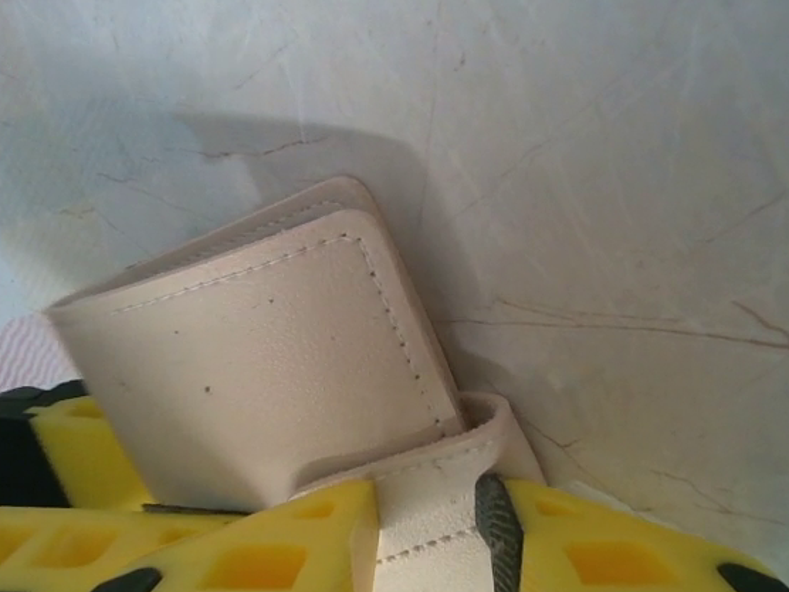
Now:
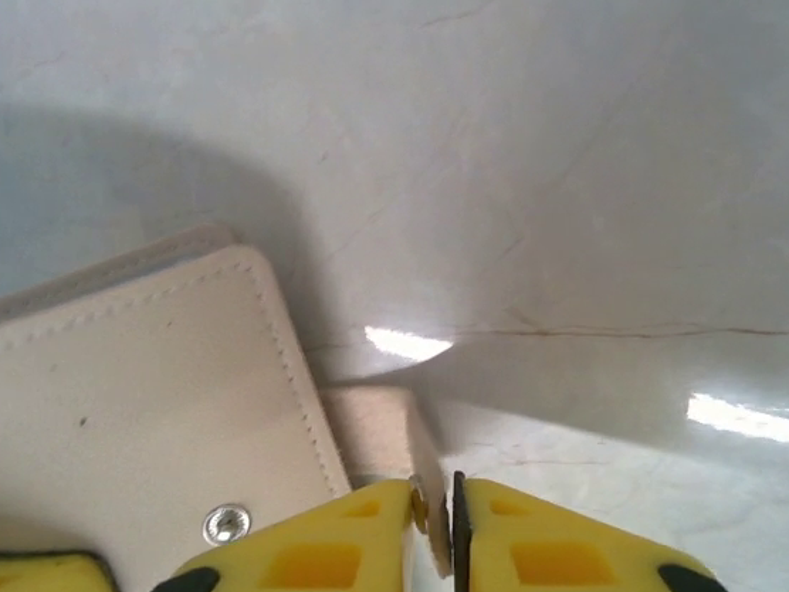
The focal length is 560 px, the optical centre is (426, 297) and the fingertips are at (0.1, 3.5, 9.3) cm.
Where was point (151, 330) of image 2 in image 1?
[251, 304]
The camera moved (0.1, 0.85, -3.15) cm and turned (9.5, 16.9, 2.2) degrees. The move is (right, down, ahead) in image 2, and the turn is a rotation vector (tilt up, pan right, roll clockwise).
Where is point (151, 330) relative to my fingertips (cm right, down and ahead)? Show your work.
Same point in image 1: (251, 304)
Lens distortion: small
Corrected for the turn = (251, 304) rotated by (-9.5, -16.9, -2.2) degrees = (41, 419)
Shift in x = 41 - 151 = -110 px
Pixels from centre = 41 - 426 = -385 px
Depth = (focal length × move right - pixels from centre × move ahead) / shift = (560 × 0.1 - (-385) × (-3.15)) / (-110) = (56 - 1212.75) / (-110) = -1156.75 / (-110) = 10.5 cm
Right of the camera = (x - centre x) × depth / focal length = (151 - 426) × 10.5 / 560 = -5.2 cm
Down from the camera = (y - centre y) × depth / focal length = (330 - 297) × 10.5 / 560 = 0.6 cm
From the fingertips = (right, down, depth) - fingertips = (-5.2, 0.6, 10.5) - (0.1, 3.5, 9.3) = (-5.3, -2.9, 1.2) cm
Is that point where the fingertips would close? no
